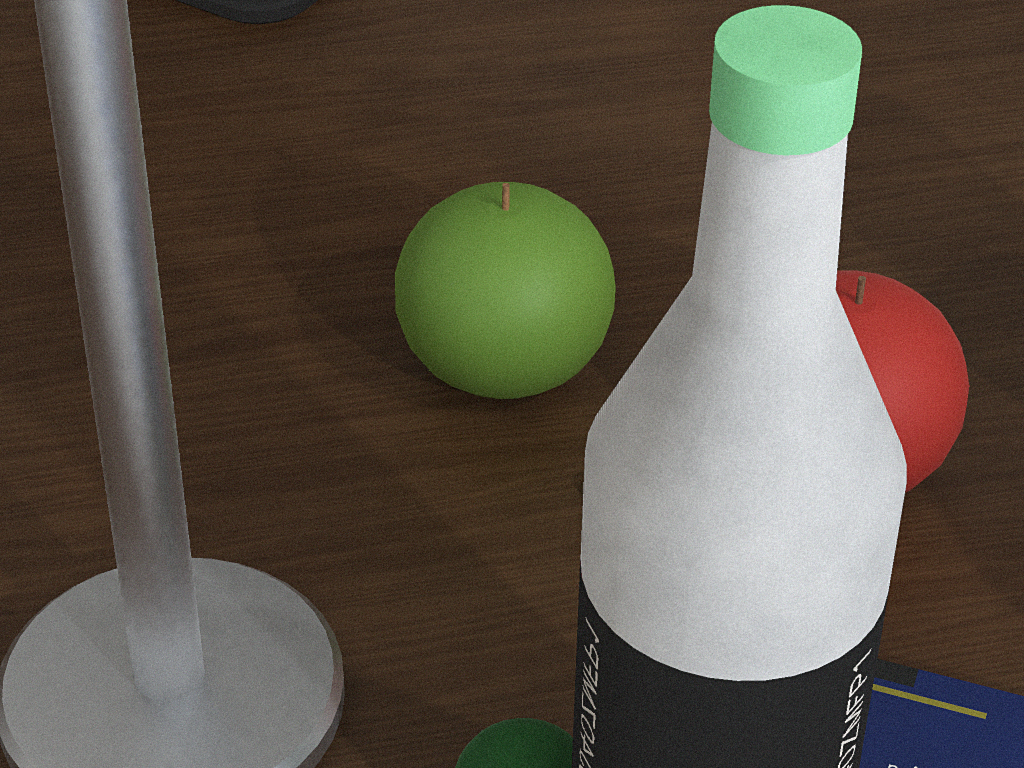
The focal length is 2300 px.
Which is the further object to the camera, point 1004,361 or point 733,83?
point 1004,361

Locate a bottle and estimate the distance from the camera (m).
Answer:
(745, 453), 0.508 m

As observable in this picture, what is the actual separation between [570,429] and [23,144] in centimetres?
28.5

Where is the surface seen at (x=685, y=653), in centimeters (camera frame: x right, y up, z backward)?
(4.1, -6.3, -53.8)

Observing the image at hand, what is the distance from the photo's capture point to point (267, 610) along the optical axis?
742 millimetres

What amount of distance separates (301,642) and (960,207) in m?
0.356

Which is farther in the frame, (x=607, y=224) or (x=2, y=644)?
(x=607, y=224)

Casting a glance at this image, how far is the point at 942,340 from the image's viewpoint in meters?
0.767

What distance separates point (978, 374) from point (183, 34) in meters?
0.393

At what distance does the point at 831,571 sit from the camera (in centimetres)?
52.2

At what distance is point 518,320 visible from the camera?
79.3 cm

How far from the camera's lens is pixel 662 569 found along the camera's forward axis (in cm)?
52.4

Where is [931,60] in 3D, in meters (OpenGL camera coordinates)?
(0.185, 0.143, -1.015)

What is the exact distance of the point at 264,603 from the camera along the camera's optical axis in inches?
29.29

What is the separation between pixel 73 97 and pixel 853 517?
0.216 m

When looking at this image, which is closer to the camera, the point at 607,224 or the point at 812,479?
the point at 812,479

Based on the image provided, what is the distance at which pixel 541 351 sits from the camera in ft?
2.628

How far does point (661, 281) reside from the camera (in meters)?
0.895
